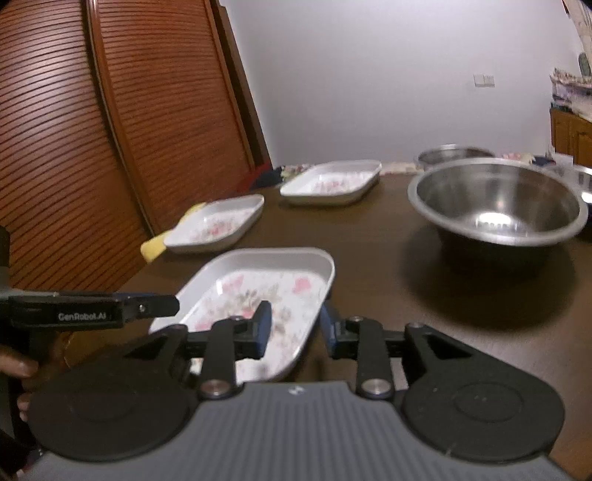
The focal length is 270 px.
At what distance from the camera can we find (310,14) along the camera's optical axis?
168.1 cm

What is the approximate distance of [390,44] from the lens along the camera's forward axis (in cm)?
160.5

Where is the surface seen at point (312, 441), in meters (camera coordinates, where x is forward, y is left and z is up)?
(0.041, -0.003, -0.037)

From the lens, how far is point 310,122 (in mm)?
2232

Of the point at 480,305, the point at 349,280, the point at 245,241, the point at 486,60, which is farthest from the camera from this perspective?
the point at 486,60

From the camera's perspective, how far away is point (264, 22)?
184.4 cm

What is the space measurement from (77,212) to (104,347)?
665 millimetres

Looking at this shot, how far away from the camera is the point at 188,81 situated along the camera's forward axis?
0.991m

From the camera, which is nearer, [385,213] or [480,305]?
[480,305]

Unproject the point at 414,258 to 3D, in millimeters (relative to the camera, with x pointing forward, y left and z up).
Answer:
(239, -109, -14)

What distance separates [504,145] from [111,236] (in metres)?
2.540

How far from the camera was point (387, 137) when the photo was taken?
2035 millimetres

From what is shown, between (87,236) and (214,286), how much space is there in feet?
2.333

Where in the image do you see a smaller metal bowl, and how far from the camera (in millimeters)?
(453, 152), 368 millimeters

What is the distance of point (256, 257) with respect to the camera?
0.282 metres

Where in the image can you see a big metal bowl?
(497,201)

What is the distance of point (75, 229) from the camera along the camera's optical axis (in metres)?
0.646

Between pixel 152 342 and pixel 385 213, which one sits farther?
pixel 385 213

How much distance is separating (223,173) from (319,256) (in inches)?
44.45
